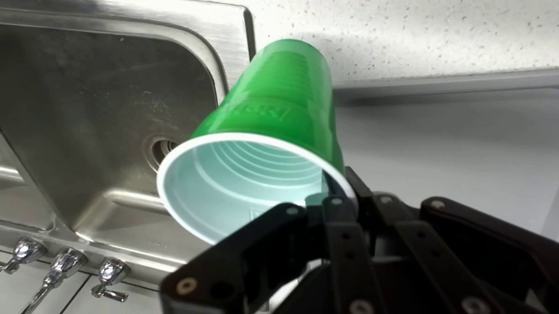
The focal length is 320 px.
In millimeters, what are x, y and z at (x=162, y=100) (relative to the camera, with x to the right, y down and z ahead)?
(-196, -87, 522)

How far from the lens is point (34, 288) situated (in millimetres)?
683

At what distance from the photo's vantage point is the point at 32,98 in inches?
19.79

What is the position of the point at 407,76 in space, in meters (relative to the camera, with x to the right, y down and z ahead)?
(0.107, -0.066, 0.273)

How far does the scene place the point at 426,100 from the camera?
281 mm

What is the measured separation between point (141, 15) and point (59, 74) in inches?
12.92

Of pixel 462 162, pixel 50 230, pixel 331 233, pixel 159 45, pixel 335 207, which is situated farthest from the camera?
pixel 50 230

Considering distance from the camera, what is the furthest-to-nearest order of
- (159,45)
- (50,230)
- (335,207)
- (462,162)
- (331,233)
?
1. (50,230)
2. (159,45)
3. (462,162)
4. (335,207)
5. (331,233)

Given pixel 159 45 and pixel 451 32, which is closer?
pixel 451 32

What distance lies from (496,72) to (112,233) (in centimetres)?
67.2

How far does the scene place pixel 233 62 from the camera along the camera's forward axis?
0.30 meters

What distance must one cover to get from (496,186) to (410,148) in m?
0.09

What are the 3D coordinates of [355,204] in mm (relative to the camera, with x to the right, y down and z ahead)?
(31, 21, 133)

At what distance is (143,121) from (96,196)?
0.22m

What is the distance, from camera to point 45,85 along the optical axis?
1.705ft

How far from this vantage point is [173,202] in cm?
16.2

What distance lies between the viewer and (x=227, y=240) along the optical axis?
10.4 centimetres

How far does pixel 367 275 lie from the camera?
0.264ft

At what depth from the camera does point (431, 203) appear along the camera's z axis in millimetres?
123

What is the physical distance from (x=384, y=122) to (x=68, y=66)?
506mm

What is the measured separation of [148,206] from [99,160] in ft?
0.44

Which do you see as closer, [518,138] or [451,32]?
[451,32]

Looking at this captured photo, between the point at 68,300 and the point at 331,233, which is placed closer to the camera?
the point at 331,233
